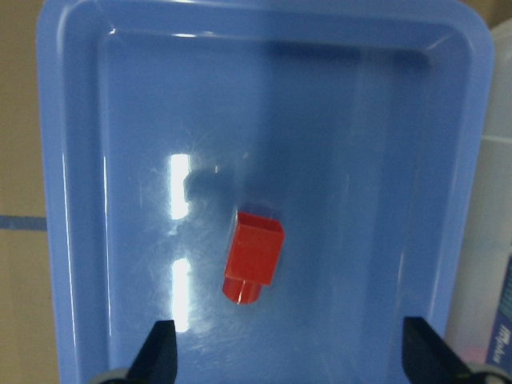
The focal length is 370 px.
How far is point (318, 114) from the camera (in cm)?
24.4
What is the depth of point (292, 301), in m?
0.27
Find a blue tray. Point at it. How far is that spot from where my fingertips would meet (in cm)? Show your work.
Where the fingertips would meet: at (286, 326), depth: about 16.0 cm
Blue tray: at (360, 201), depth: about 25.8 cm
Forward = object depth - fingertip depth = 25.8 - 16.0 = 9.8 cm
Right of the fingertips: about 5.9 cm
Down from the fingertips: about -5.2 cm
Distance = sqrt(forward^2 + right^2 + down^2) = sqrt(9.8^2 + 5.9^2 + (-5.2)^2) = 12.6 cm
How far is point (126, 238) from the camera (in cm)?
25.2
